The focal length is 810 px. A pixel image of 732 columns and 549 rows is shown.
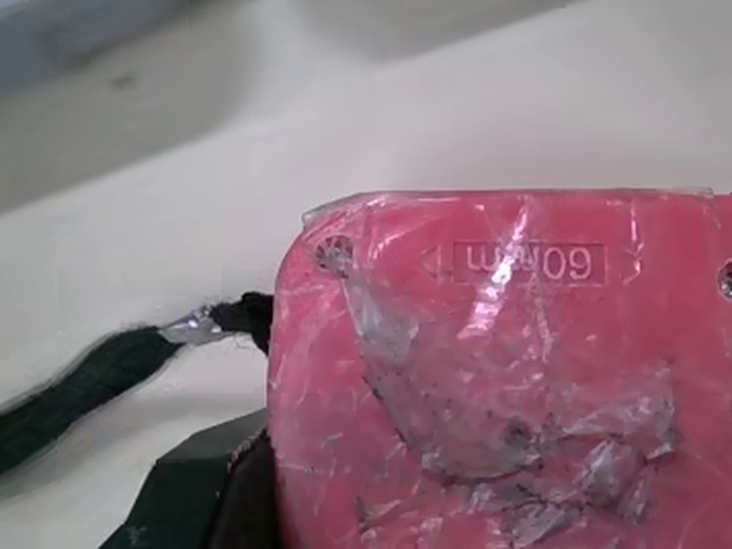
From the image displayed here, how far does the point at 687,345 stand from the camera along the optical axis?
81 millimetres

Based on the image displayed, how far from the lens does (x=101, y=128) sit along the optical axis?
0.125 metres

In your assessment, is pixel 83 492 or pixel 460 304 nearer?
pixel 460 304

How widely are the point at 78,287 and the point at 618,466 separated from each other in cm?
7.9

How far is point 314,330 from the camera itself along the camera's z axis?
0.088 meters

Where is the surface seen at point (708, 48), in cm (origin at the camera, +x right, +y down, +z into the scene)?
(5.4, -3.6, 12.5)

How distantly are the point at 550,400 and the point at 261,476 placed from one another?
32 millimetres

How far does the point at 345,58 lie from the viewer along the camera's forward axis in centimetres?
12.8

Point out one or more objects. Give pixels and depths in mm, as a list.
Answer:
- red tape measure (525,433): 80 mm

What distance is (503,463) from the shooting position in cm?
8.0

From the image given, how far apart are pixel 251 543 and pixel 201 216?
56mm

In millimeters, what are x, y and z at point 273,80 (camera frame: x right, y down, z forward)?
(-13, -29, 127)

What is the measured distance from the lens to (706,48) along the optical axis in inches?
4.94

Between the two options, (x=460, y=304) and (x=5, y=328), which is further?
(x=5, y=328)

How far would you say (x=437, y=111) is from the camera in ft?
0.409

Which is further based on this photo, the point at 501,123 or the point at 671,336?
the point at 501,123

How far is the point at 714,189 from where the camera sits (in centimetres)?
11.7
